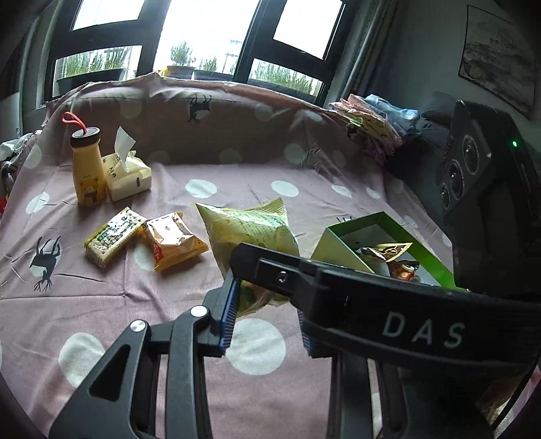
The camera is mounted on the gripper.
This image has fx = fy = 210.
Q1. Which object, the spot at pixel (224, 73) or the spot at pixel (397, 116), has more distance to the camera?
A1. spot at pixel (224, 73)

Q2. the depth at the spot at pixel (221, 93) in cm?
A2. 53.2

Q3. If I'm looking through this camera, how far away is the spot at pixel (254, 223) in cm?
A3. 12.8

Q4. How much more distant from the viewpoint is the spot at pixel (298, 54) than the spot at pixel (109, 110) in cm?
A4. 68.1

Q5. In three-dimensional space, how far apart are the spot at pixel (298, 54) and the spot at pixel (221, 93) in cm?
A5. 93.9

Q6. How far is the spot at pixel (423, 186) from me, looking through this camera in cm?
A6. 69.6

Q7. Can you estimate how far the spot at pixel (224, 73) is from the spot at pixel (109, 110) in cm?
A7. 92.6

